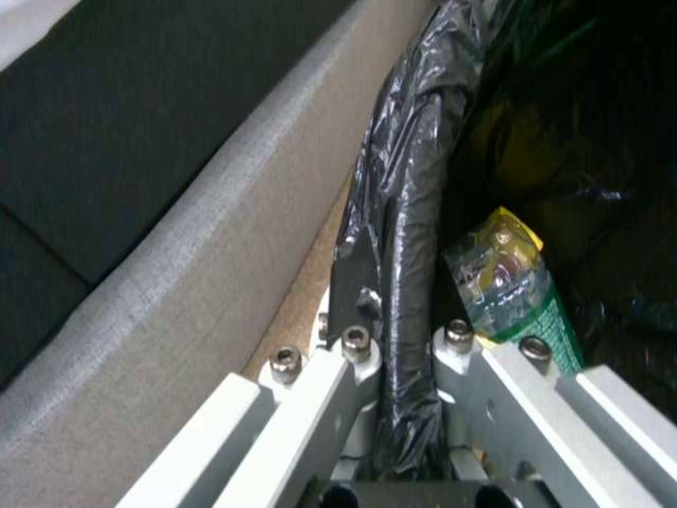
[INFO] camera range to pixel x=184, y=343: 13 inches
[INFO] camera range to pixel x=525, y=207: 8 inches
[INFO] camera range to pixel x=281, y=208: 15 inches
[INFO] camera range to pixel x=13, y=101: 8 inches
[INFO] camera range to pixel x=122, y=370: 11 inches
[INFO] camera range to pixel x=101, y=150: 10 inches
